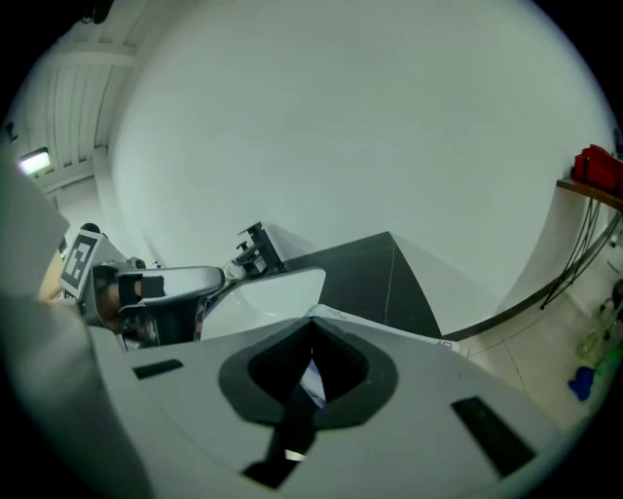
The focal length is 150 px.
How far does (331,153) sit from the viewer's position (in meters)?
0.373

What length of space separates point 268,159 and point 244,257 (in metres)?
0.318

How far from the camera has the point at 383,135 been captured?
318mm

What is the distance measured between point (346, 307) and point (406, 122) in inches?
18.96

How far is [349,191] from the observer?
40.7 cm

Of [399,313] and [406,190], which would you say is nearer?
[399,313]

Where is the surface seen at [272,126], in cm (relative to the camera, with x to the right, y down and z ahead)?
(-12.5, -37.2, 37.0)

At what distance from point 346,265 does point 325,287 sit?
0.084 metres

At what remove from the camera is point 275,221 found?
505 mm

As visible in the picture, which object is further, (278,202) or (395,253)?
(278,202)

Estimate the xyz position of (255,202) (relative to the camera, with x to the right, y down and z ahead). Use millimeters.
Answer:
(-204, -159, 493)

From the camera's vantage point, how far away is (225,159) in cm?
44.7

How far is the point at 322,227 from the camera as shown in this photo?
47.5cm

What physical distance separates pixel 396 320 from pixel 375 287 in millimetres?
83

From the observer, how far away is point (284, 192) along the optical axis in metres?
0.455

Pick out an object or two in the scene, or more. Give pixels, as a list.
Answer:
- pack [313, 381]

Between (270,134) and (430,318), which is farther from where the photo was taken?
(270,134)

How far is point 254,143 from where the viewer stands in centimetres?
40.4
